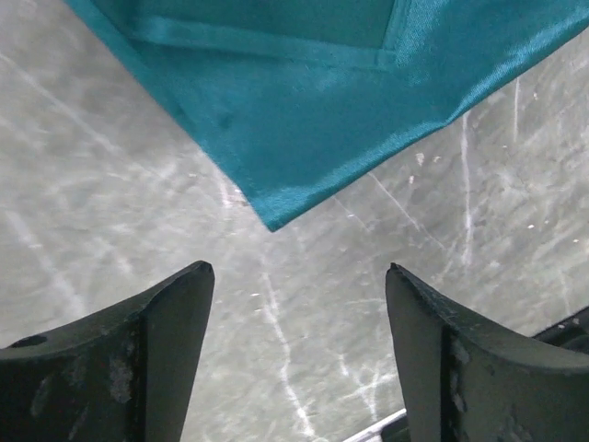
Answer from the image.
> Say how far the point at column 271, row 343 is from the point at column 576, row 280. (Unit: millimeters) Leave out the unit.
232
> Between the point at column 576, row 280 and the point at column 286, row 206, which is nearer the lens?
point at column 286, row 206
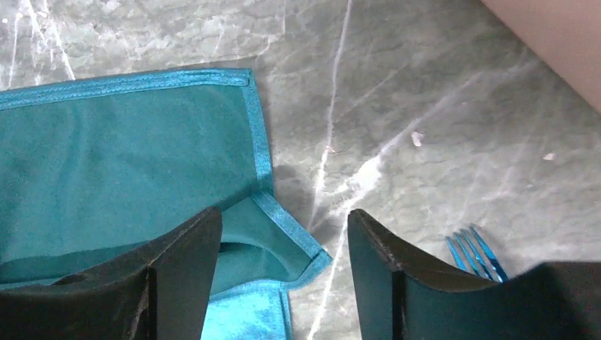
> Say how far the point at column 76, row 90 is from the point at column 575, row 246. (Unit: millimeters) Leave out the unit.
305
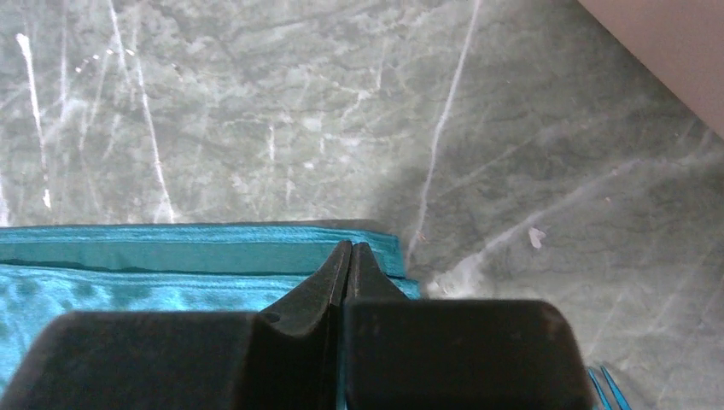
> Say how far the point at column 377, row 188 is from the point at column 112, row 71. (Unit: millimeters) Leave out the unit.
149
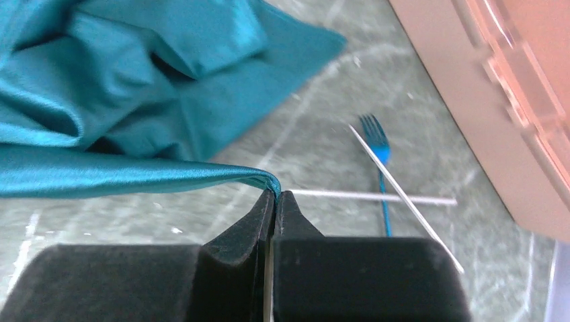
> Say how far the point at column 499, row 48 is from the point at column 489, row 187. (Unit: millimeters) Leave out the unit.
199
